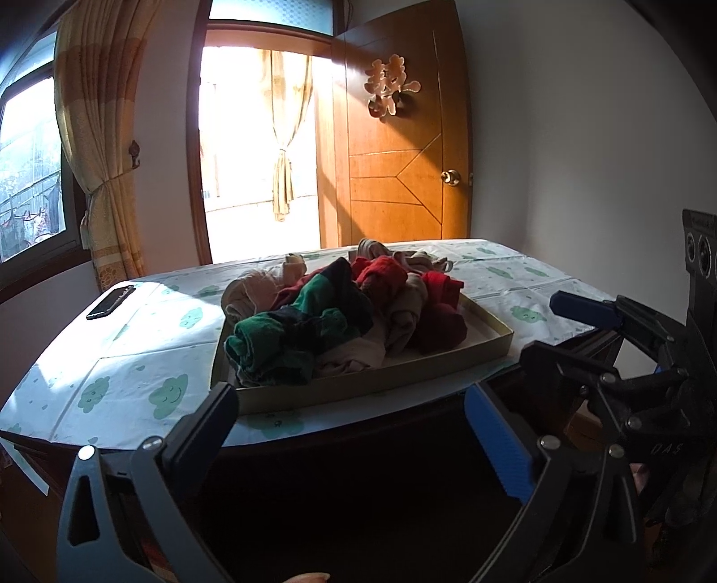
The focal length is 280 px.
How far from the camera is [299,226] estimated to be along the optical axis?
9.965 feet

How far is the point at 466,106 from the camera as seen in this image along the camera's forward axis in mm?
769

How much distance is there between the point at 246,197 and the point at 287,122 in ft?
3.222

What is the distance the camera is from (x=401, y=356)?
0.281m

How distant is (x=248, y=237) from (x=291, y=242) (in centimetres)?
52.0

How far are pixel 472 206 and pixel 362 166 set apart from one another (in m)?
0.581

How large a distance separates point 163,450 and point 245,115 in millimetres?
3191

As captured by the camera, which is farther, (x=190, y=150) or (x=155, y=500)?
(x=190, y=150)

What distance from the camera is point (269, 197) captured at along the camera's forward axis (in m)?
2.771

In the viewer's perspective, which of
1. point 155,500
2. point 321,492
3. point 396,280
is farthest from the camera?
point 396,280

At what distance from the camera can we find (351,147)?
124.9 centimetres

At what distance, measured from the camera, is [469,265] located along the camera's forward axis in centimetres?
55.8

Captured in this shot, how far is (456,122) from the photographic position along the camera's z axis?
2.723 ft

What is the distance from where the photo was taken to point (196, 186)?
97.6 cm

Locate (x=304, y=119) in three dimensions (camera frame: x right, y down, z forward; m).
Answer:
(-0.534, -2.134, 2.542)

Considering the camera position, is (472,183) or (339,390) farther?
(472,183)

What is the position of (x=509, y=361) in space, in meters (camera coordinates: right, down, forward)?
(0.171, 0.058, 0.258)

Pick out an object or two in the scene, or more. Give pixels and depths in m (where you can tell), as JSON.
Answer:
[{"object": "black phone", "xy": [111, 302]}, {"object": "table", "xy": [135, 372], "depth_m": 0.249}, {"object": "wooden door", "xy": [403, 180], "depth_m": 1.107}, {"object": "shallow cardboard drawer tray", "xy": [395, 381], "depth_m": 0.233}]
